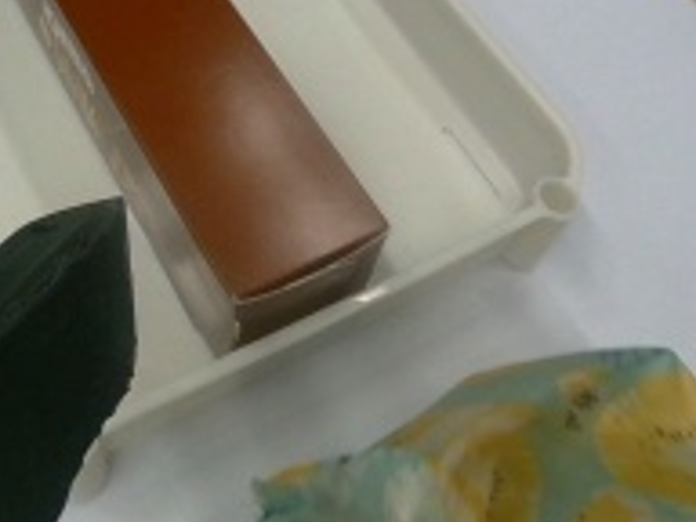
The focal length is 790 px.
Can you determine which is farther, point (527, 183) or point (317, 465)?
point (527, 183)

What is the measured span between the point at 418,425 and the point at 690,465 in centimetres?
7.2

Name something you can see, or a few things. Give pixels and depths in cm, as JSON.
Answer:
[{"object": "box", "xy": [175, 85], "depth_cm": 22.1}, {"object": "cloth", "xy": [538, 520], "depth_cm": 20.9}]

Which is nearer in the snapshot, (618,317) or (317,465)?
(317,465)

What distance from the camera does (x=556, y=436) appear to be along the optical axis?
0.20m

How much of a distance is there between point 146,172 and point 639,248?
0.19 m

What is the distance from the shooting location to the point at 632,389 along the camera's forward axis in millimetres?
191

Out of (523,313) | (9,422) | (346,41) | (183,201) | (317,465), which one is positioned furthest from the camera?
(346,41)

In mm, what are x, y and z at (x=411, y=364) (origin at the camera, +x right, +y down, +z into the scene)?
(21, 33, 258)

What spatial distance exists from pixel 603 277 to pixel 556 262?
0.061 ft

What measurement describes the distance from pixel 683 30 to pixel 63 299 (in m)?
0.36

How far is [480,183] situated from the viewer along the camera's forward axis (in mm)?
294

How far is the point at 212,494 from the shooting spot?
228 mm

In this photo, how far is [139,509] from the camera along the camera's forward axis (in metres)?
0.22

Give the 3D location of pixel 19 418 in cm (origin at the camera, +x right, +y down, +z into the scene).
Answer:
(-2.9, 1.4, 7.0)

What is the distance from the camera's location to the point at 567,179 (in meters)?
0.26

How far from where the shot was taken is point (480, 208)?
0.29 metres

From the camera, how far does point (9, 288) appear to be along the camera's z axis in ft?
0.24
